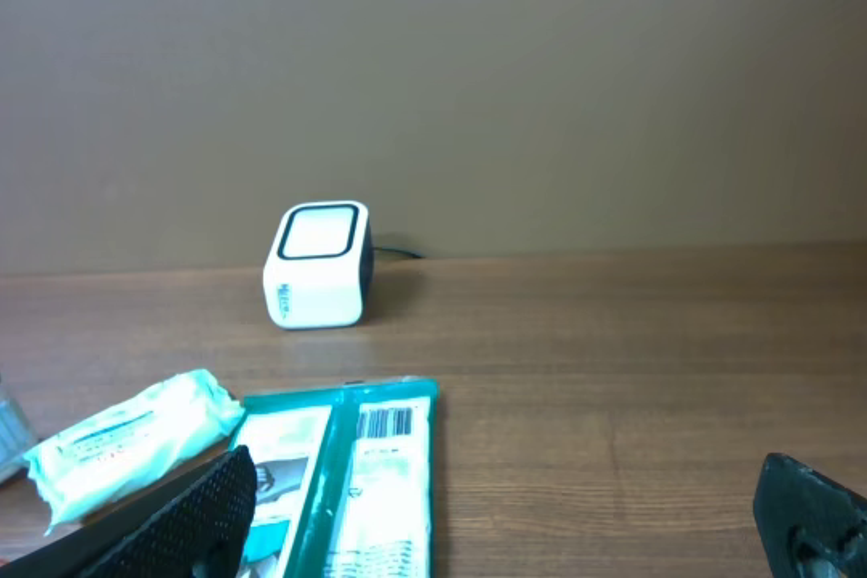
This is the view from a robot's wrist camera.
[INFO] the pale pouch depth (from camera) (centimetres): 31.8
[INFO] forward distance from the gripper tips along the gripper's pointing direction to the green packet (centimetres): 18.9
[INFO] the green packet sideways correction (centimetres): left: 10.8
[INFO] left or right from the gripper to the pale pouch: left
